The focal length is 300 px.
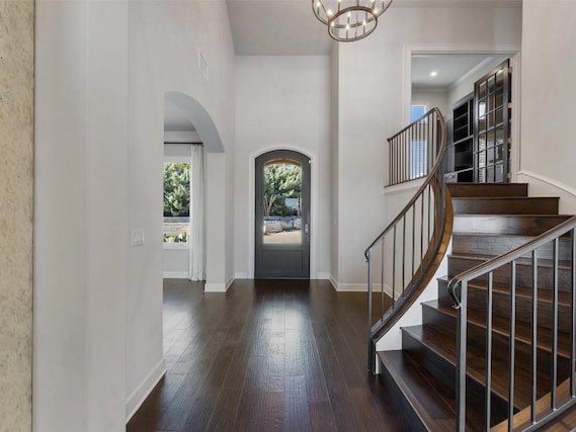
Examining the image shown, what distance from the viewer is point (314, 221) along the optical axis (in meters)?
6.07

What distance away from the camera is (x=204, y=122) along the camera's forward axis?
4.06 metres

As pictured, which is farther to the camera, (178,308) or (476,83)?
(476,83)

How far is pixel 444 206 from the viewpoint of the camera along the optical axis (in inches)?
112

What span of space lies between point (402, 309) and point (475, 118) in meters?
5.09

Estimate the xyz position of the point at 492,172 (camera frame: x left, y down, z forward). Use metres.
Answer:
(-3.63, -0.77, 5.50)

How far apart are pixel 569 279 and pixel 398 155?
10.5ft

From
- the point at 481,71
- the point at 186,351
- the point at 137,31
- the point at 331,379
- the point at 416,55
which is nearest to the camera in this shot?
the point at 137,31

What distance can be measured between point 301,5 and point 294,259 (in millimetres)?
4525

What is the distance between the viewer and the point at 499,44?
204 inches

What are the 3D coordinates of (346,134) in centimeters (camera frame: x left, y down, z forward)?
(-101, -142, 530)

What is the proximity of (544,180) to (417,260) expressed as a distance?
159cm

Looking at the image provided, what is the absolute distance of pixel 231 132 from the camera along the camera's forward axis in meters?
5.66

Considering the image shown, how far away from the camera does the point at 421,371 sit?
7.39 feet

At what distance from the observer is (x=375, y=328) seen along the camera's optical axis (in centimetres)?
269

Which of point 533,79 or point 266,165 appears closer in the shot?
point 533,79

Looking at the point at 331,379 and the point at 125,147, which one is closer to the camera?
the point at 125,147

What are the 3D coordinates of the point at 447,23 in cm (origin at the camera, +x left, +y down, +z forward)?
(-270, -326, 522)

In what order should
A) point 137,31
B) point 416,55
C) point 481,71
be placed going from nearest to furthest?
point 137,31 → point 416,55 → point 481,71

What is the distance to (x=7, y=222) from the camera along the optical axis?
1206 mm

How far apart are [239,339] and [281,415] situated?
128 centimetres

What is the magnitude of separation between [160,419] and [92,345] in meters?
0.95

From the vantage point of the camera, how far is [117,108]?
1490mm
